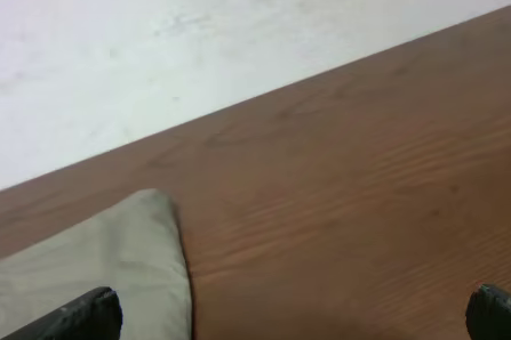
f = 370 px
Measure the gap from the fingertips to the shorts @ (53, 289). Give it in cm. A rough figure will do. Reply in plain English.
Measured at the fingertips, my distance to the shorts @ (53, 289) is 31 centimetres.
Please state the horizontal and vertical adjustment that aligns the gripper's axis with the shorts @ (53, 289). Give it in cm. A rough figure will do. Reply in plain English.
The sideways and vertical offset from the gripper's axis to the shorts @ (53, 289) is 21 centimetres to the left and 16 centimetres down.
